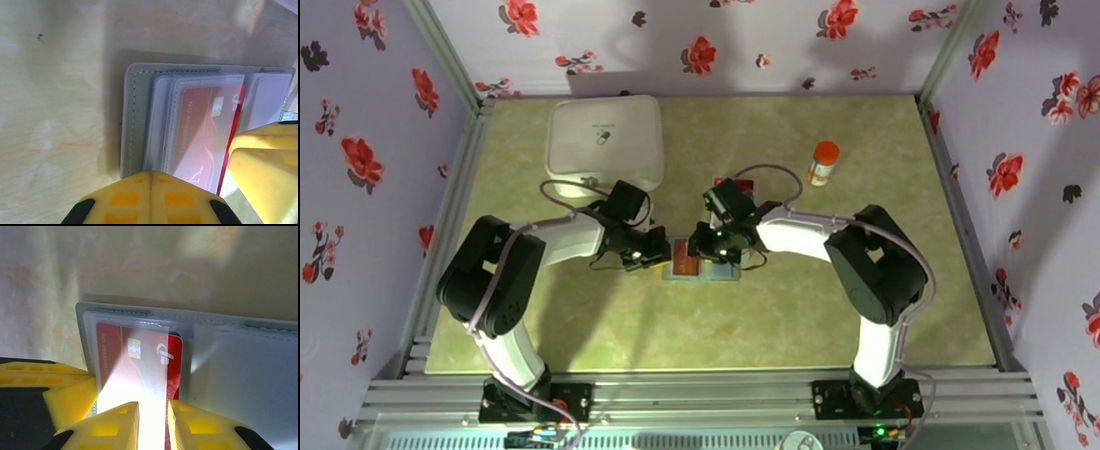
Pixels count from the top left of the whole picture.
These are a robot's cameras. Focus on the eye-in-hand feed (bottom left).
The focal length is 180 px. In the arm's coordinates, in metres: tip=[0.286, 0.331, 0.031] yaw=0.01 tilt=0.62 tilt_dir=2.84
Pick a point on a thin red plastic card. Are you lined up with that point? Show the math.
Thin red plastic card: pixel (135, 349)
Spot straight below the gripper: (161, 402)
Gap right in the image ~ -0.015 m
Gap up in the image ~ 0.028 m
Image right, in the arm's axes = (cos(yaw), sin(yaw)) = (cos(0.01), sin(0.01)) = (1.000, 0.010)
Image up, in the arm's axes = (-sin(yaw), cos(yaw)) = (-0.010, 1.000)
Move = gap right * image right + gap up * image up = -0.015 * (1.000, 0.010) + 0.028 * (-0.010, 1.000) = (-0.015, 0.028) m
Goal = tip + move = (0.286, 0.331) + (-0.015, 0.028) = (0.271, 0.359) m
Distance to move = sqrt((-0.015)**2 + 0.028**2) = 0.032 m
Lined up (within 0.02 m)? 0.032 >= 0.02, so no
